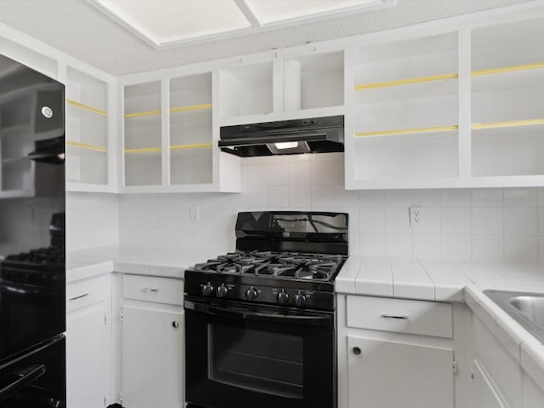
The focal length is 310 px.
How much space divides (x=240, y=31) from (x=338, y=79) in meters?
0.70

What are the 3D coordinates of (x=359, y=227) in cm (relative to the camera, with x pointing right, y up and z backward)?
(56, -15, -199)

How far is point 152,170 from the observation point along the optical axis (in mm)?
2349

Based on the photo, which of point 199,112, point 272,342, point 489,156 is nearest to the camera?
point 272,342

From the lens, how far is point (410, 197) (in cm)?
189

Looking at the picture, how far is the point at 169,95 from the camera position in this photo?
2.18 metres

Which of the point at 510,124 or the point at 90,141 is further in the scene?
the point at 90,141

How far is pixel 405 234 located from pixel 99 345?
75.3 inches

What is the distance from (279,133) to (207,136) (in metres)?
0.68

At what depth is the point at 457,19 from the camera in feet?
5.14

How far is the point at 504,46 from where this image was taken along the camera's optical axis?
5.60 feet

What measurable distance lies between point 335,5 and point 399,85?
1.77ft

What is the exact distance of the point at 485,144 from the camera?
1766 mm

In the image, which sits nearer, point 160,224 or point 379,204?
point 379,204

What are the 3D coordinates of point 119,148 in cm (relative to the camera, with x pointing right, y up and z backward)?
(-111, 41, -231)

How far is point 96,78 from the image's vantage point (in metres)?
2.19

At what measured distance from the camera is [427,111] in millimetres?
1844

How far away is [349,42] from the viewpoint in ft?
5.70

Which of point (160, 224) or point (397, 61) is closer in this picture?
point (397, 61)

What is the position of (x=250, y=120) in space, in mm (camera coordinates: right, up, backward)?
(-127, 508, -1903)

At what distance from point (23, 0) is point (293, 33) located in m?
1.29

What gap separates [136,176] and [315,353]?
1776 millimetres

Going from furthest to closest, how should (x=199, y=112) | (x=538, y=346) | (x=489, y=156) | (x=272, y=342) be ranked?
(x=199, y=112) → (x=489, y=156) → (x=272, y=342) → (x=538, y=346)
